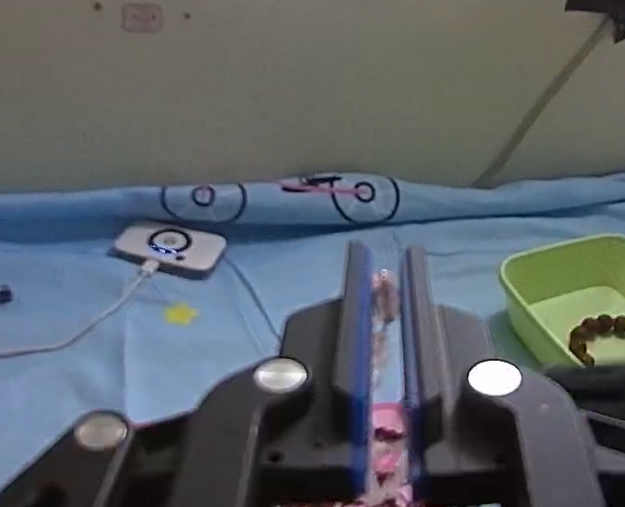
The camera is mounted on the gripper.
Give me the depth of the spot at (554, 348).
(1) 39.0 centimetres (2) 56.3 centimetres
1
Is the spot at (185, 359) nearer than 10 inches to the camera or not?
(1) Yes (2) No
2
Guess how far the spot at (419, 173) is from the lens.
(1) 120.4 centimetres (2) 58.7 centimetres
2
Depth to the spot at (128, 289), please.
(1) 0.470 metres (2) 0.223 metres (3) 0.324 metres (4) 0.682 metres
1
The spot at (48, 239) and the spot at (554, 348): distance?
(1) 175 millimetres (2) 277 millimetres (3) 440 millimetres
3
